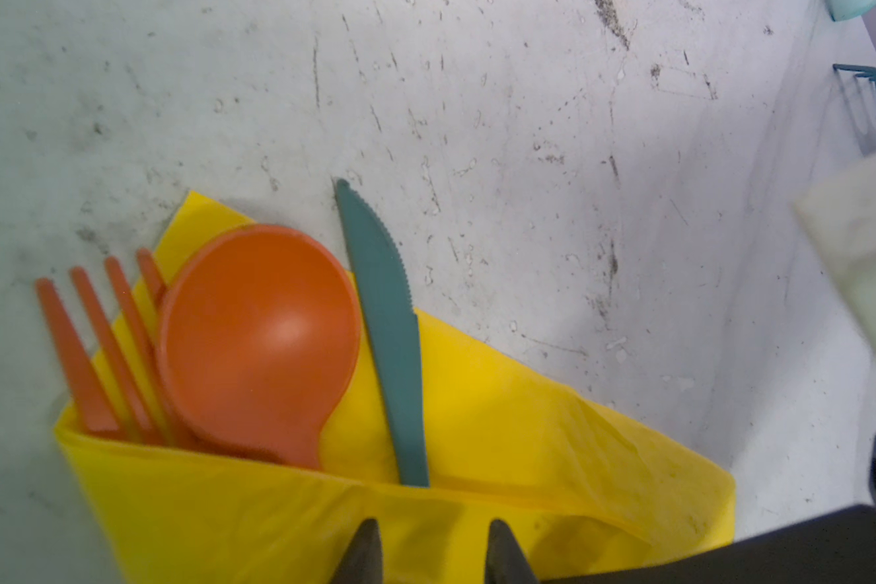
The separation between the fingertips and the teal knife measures 2.0in.
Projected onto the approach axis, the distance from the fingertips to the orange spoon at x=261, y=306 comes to 0.9in.
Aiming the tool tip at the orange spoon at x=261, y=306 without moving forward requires 1.4in to the left and 1.7in up.
